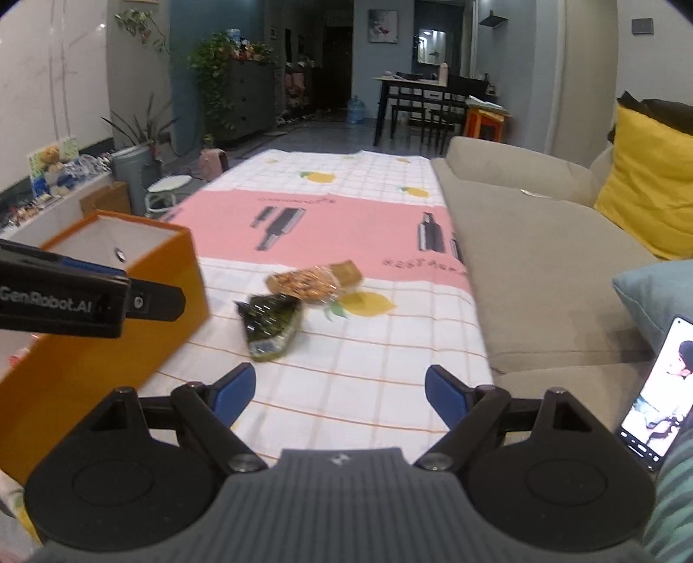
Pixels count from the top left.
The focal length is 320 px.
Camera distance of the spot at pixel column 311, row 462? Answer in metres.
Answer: Approximately 0.056 m
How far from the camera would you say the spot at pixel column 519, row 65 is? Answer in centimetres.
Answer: Approximately 192.4 cm
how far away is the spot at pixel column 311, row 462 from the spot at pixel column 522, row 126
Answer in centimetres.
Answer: Approximately 281.6 cm
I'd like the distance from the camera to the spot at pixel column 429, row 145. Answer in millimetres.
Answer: Approximately 3361 mm
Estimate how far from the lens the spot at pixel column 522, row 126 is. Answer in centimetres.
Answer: Approximately 205.3 cm
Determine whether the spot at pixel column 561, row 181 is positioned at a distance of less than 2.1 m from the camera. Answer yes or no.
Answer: Yes
